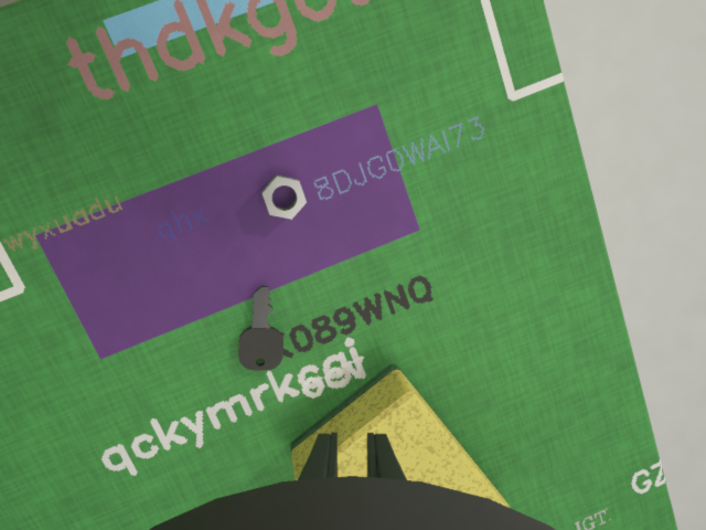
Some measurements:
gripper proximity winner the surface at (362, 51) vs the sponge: the sponge
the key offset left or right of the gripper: left 1.6 in
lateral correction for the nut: left
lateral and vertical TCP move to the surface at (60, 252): left 4.7 in, up 1.7 in
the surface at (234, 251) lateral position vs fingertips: left 2.0 in
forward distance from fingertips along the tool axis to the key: 4.3 in
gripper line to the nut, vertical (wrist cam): up 2.4 in
